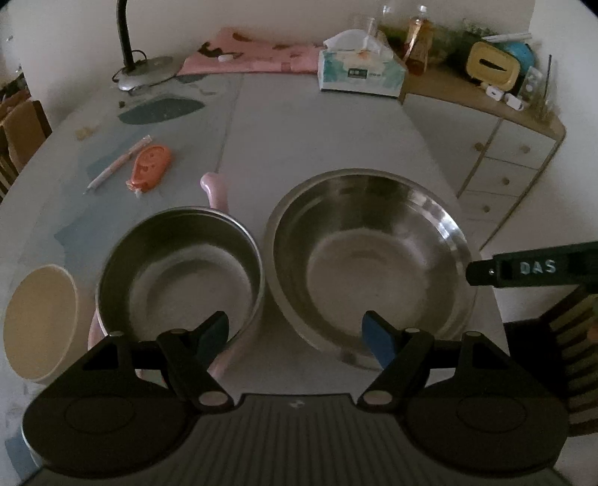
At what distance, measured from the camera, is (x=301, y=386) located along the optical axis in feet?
0.68

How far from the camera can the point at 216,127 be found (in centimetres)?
40.0

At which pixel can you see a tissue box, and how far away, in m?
(361, 73), 0.441 m

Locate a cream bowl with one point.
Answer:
(41, 322)

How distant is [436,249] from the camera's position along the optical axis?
0.24 meters

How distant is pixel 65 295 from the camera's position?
0.624ft

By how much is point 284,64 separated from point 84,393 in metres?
0.64

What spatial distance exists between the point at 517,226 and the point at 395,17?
0.83 m

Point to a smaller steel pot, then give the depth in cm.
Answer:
(179, 277), 21.1 cm

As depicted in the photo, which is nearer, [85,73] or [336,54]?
[336,54]

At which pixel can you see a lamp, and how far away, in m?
(146, 69), 0.520 m

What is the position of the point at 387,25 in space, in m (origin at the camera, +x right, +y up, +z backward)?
(0.234, 0.567, -0.517)

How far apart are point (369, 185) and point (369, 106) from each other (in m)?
0.29

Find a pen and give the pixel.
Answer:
(120, 163)

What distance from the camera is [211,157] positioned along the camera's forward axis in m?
0.36

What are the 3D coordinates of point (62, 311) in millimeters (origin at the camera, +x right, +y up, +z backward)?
(-220, -59, -191)

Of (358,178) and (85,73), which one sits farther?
(85,73)

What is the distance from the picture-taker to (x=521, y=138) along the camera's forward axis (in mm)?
551

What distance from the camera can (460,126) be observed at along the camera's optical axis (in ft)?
1.79

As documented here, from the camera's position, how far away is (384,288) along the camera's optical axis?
0.25m

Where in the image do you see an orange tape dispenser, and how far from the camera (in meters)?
(150,166), 0.324 meters

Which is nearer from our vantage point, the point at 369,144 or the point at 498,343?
the point at 498,343

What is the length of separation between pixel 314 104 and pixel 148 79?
414mm
